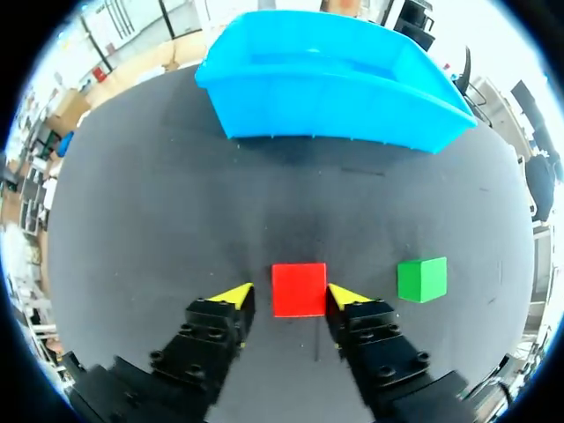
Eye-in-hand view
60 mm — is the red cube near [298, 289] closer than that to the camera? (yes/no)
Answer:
no
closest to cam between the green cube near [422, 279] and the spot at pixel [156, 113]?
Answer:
the green cube near [422, 279]
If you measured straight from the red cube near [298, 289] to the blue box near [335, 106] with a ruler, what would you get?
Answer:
roughly 119 mm
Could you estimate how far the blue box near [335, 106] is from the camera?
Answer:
roughly 110 mm
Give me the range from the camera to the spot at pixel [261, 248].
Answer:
roughly 126 mm
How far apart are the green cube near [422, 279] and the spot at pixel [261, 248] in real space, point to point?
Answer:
roughly 115 mm
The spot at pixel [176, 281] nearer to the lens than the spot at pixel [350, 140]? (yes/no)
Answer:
yes
